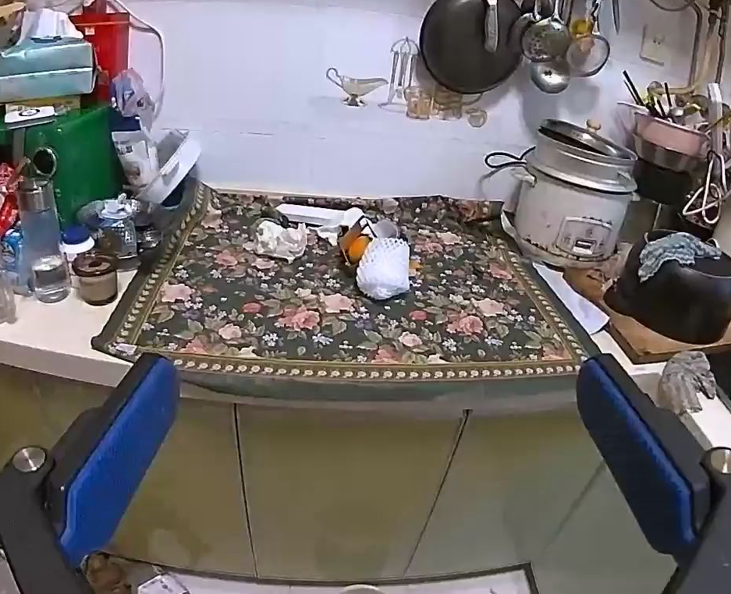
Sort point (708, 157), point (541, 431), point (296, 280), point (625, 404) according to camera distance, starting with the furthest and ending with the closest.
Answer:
point (708, 157)
point (296, 280)
point (541, 431)
point (625, 404)

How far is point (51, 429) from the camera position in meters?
0.654

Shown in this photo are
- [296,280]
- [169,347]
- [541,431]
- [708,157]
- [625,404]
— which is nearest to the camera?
[625,404]

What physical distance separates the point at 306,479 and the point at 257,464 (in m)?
0.088

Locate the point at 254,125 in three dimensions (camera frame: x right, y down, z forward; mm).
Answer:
(-242, -365, 971)

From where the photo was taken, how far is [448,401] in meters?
0.636

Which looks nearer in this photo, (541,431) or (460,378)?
(460,378)

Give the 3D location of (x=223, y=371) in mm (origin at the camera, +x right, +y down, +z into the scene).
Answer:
(-183, 100, 601)

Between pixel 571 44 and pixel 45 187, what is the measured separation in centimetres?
101.9

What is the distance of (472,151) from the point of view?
104.3cm

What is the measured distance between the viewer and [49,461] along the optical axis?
0.238 feet

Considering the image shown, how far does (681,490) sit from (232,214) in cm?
102.1

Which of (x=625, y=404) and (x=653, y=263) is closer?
(x=625, y=404)

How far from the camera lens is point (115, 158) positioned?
82.9cm

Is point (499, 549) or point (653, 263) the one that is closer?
point (653, 263)

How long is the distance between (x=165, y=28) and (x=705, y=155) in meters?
1.258

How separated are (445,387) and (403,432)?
0.116m

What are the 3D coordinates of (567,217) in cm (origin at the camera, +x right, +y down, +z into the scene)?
(39.9, -14.9, 88.2)

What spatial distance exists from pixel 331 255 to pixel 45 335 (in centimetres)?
53.2

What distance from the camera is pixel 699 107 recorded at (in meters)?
0.820

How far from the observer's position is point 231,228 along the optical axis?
0.949m

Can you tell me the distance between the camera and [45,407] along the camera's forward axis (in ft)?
2.047

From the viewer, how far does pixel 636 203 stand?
1.029 meters
